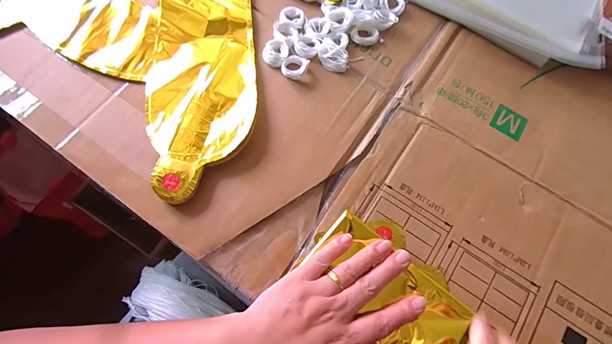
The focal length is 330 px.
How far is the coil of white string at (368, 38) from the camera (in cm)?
37.4
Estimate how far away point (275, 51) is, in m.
0.36
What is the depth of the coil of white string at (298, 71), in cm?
35.5
